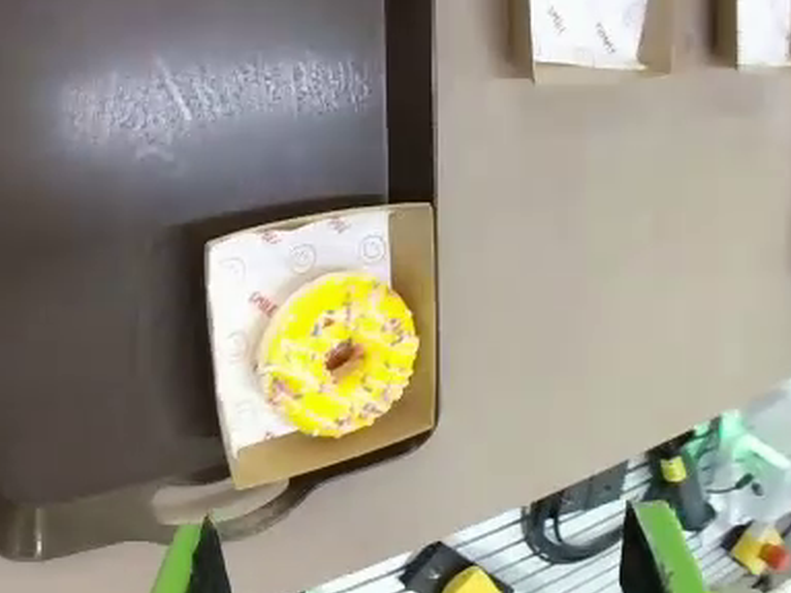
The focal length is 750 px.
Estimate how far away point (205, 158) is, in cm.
37.4
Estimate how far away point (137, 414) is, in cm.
38.9
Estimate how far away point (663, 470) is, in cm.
89.5
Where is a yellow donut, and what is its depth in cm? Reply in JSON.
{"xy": [337, 350], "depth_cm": 40.8}
